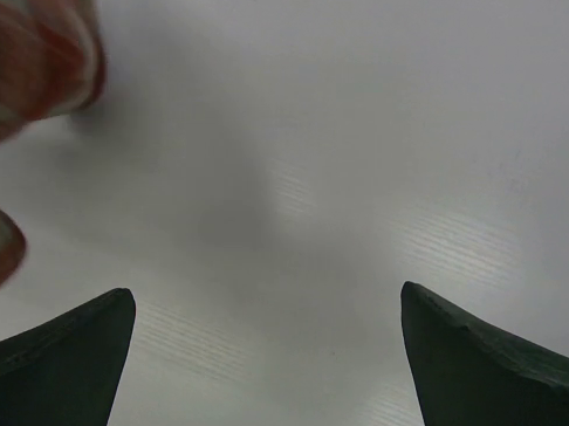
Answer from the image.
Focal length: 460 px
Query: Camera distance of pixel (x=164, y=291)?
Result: The camera is 40.6 cm from pixel (x=164, y=291).
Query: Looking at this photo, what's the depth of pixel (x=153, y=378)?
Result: Maybe 40.1 cm.
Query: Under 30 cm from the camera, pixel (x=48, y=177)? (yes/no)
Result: No.
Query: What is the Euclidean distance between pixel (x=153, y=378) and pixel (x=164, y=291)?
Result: They're about 7.8 cm apart.
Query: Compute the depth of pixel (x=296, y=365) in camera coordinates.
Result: Estimated at 37.6 cm.
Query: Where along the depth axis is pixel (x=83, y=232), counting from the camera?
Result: Around 42.8 cm.
